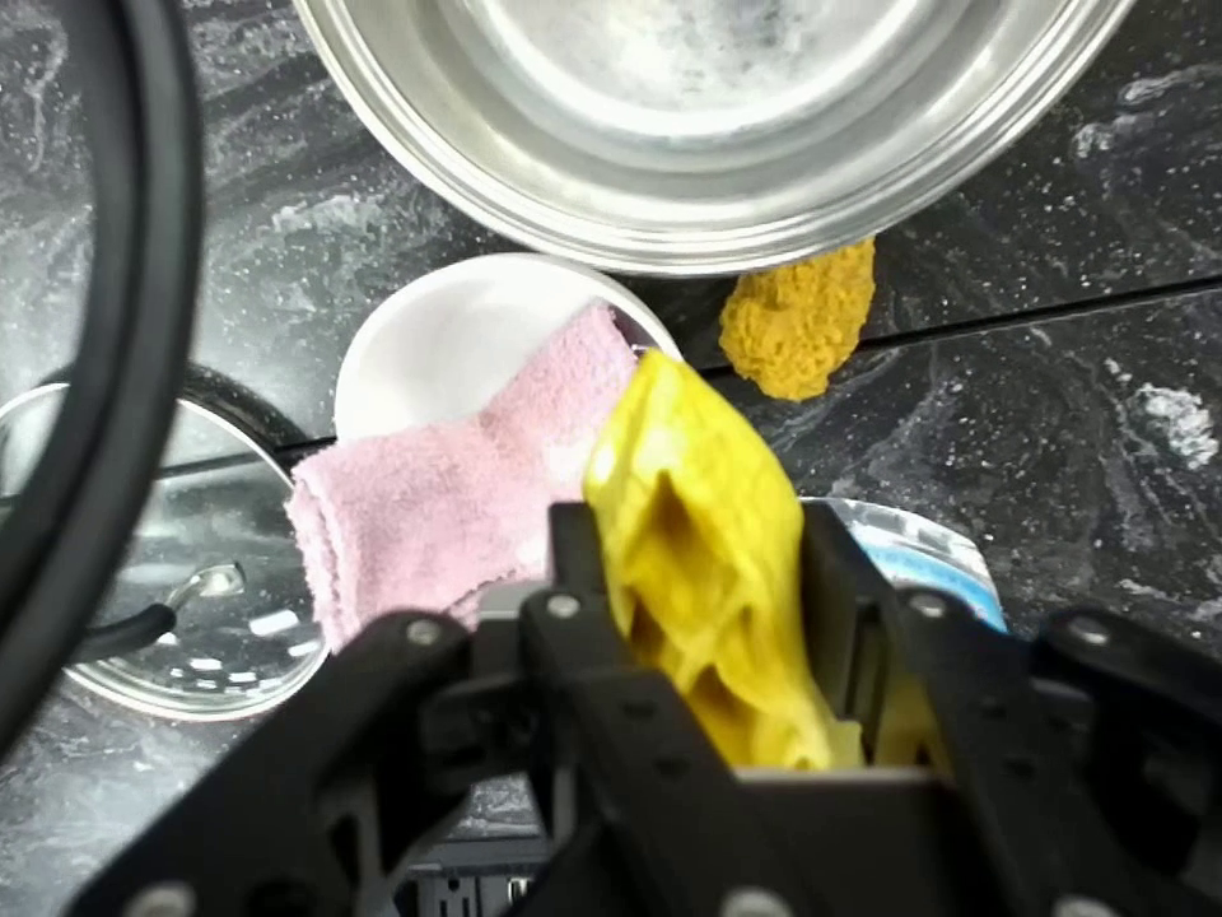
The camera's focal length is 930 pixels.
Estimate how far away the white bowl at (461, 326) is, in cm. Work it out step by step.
Actual size ≈ 9.9 cm
Edges: (340, 372), (631, 294)
Size in pixels = √((631 − 340)² + (372 − 294)²) = 301 px
Depth = focal length × actual size / size in pixels = 930 × 9.9 / 301 = 30.6 cm
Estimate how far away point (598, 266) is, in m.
0.216
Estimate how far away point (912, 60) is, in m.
0.256
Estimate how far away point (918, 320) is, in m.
0.307
